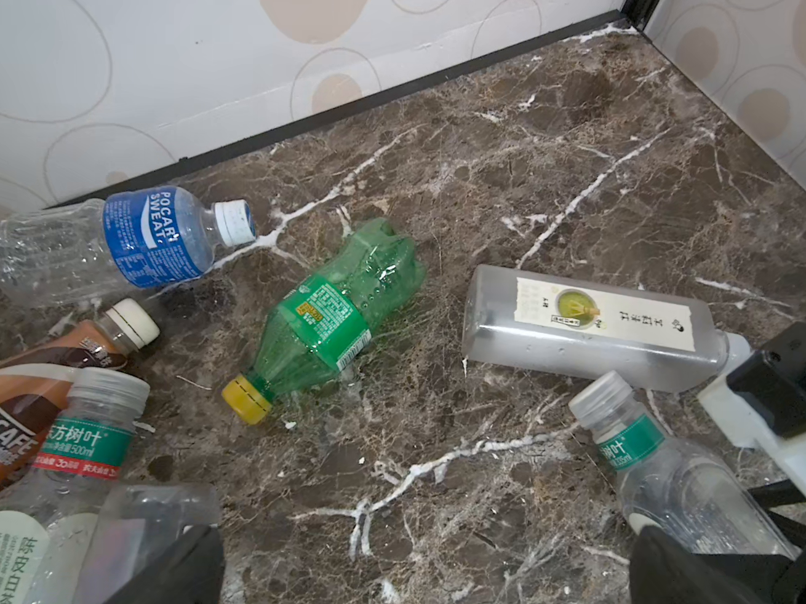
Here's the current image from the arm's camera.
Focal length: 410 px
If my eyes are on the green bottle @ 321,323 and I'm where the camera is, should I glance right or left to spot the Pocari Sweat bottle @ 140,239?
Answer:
left
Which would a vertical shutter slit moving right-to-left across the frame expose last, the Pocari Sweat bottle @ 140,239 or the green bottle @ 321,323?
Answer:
the Pocari Sweat bottle
